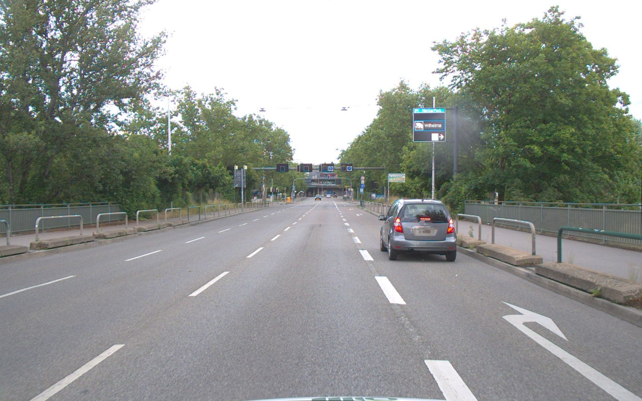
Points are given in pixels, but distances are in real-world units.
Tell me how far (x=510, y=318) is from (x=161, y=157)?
98.1 feet

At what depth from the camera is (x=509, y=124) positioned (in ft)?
112

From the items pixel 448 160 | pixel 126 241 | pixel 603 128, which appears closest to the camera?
pixel 126 241

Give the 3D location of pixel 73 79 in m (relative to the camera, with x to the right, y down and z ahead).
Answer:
(-14.91, -6.64, 31.79)

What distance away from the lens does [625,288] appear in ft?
25.6

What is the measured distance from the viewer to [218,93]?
226 feet

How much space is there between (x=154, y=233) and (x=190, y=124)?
45288mm

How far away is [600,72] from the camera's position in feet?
121

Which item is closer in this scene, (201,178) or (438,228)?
(438,228)

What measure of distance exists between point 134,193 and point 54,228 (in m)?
9.66

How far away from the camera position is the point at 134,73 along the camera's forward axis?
30.2 m

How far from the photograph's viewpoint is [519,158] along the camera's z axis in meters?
30.7

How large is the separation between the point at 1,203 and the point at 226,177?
115 ft

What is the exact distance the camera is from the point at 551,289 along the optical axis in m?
9.78

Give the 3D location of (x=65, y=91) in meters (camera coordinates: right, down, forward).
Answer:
(-17.05, -6.59, 35.23)

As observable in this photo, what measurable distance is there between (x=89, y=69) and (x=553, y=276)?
86.4ft

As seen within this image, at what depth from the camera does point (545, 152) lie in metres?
31.6

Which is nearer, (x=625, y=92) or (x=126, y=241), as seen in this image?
(x=126, y=241)

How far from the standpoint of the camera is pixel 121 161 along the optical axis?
103ft

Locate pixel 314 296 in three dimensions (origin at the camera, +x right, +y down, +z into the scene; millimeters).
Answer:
(-192, 1523, 8644)

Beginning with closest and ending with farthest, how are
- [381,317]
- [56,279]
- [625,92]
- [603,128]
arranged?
[381,317]
[56,279]
[603,128]
[625,92]

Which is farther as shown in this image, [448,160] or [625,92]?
[448,160]

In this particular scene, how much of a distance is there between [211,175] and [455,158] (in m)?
22.1
